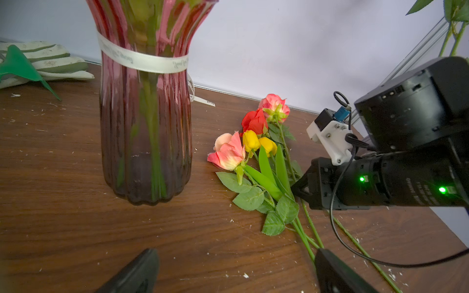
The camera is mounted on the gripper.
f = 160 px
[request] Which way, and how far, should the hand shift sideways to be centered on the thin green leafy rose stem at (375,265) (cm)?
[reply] 24.6 centimeters right
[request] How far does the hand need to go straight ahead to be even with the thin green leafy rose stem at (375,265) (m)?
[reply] roughly 0.115 meters
